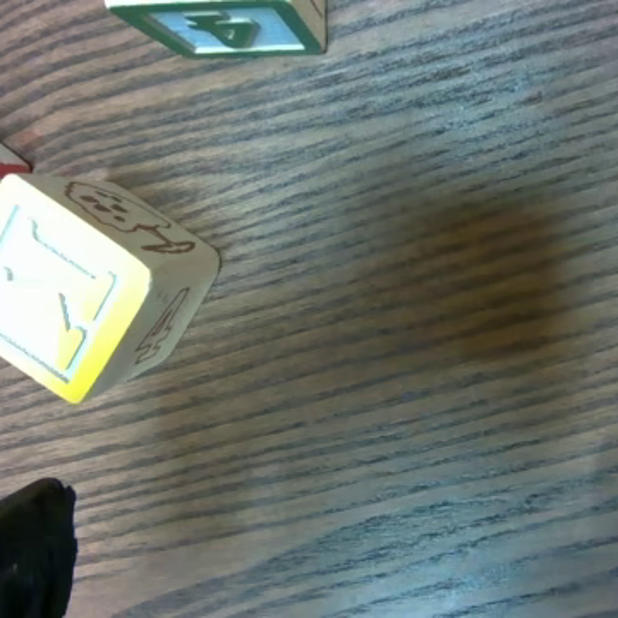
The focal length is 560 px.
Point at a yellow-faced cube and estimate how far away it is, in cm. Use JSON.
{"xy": [86, 275], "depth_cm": 9.3}
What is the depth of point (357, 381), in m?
0.121
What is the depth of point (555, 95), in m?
0.108
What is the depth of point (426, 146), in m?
0.112
